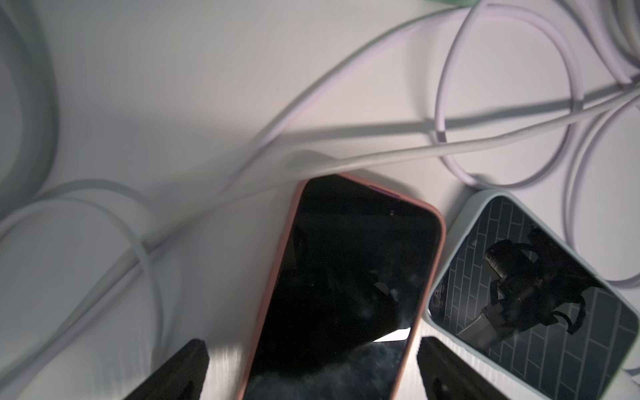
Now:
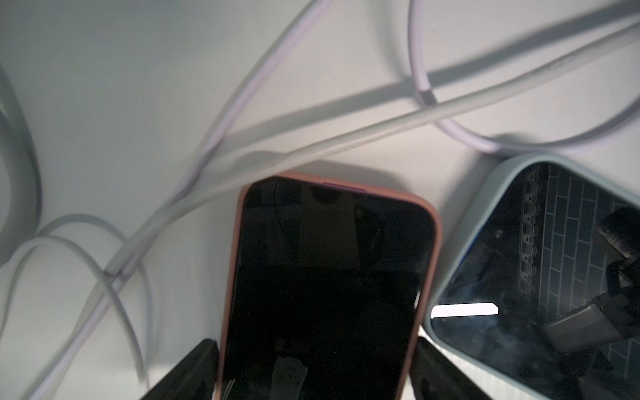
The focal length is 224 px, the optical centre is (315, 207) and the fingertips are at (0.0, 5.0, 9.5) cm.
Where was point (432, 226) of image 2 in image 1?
[440, 230]
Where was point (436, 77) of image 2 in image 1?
[447, 122]
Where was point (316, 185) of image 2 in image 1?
[362, 186]
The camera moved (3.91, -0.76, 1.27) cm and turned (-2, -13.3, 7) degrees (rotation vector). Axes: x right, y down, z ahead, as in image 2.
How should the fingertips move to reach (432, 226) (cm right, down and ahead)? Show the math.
In image 1: (440, 230)
Lens distortion: small
With the camera's turn undone = (440, 230) rotated by (2, 13.3, -7) degrees = (521, 204)
Disparity in x = 521 - 432 = 89 px
Pixels from centre = 521 - 315 = 206 px
Depth = (focal length * move right - pixels from centre * move ahead) / disparity = (224 * 3.91 - 206 * 1.27) / 89 = (875.84 - 261.62) / 89 = 614.22 / 89 = 6.9 cm
Right of the camera = (x - centre x) * depth / focal length = (432 - 315) * 6.9 / 224 = 3.6 cm
Down from the camera = (y - centre y) * depth / focal length = (226 - 207) * 6.9 / 224 = 0.6 cm
From the fingertips = (right, down, depth) - fingertips = (3.6, 0.6, 6.9) - (0.0, 5.0, 9.5) = (3.6, -4.4, -2.6) cm
Between the fingers? no
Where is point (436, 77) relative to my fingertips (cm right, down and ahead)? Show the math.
In image 1: (447, 122)
Lens distortion: small
With the camera's turn undone = (447, 122) rotated by (2, 13.3, -7) degrees = (518, 73)
Disparity in x = 518 - 436 = 82 px
Pixels from centre = 518 - 315 = 203 px
Depth = (focal length * move right - pixels from centre * move ahead) / disparity = (224 * 3.91 - 203 * 1.27) / 82 = (875.84 - 257.81) / 82 = 618.03 / 82 = 7.5 cm
Right of the camera ≈ 4.1 cm
Down from the camera ≈ -4.1 cm
From the fingertips = (right, down, depth) - fingertips = (4.1, -4.1, 7.5) - (0.0, 5.0, 9.5) = (4.1, -9.1, -2.0) cm
Between the fingers? no
